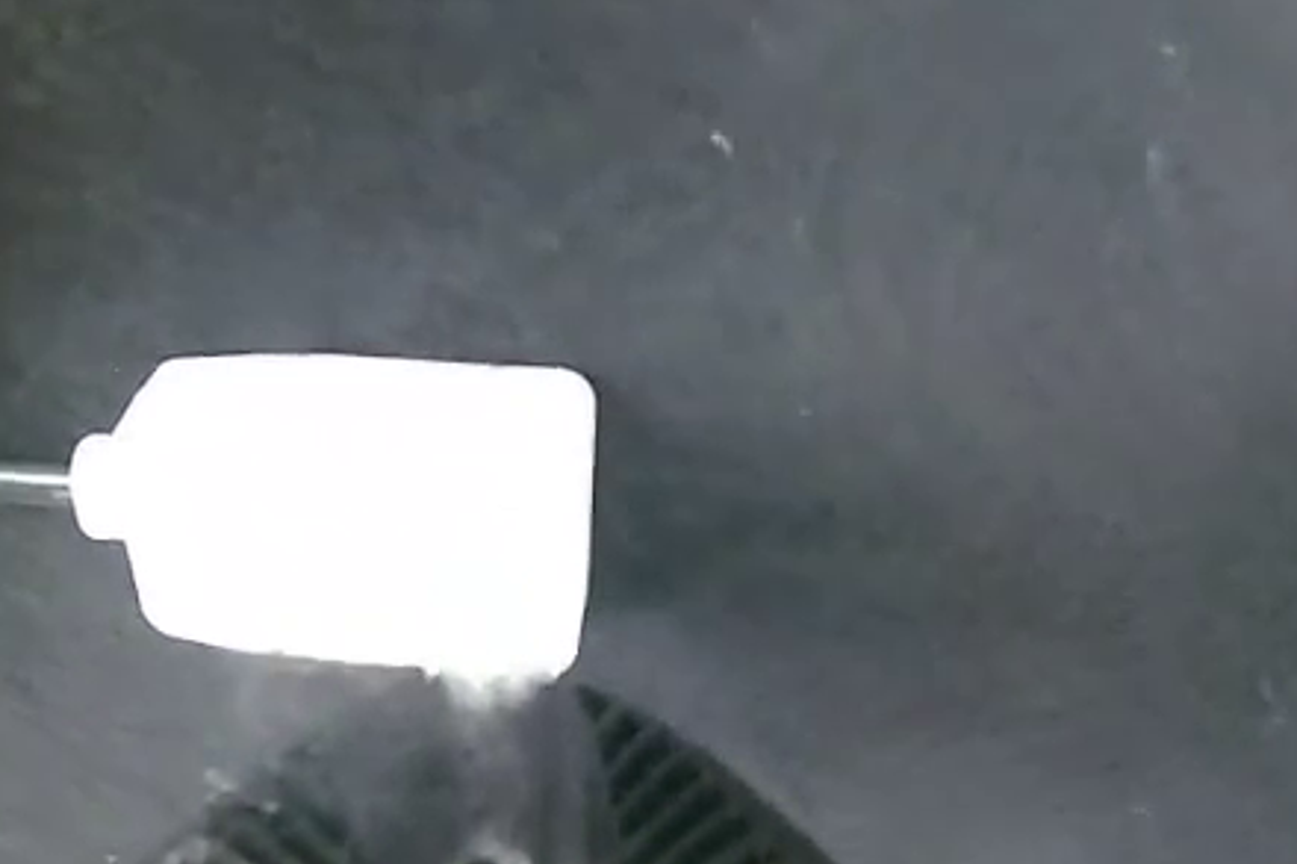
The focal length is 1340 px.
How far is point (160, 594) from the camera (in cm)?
14.4
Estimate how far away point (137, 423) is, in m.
0.144
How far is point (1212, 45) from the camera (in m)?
0.119
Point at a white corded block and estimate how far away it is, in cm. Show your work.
Pixel: (334, 508)
Opposite edges: (322, 659), (339, 358)
Span in pixels = √((339 - 322)² + (659 - 358)²) = 301 px
Actual span ≈ 3.2 cm
Distance from the camera = focal length · actual span / span in pixels = 1340 · 3.2 / 301 = 14.2 cm
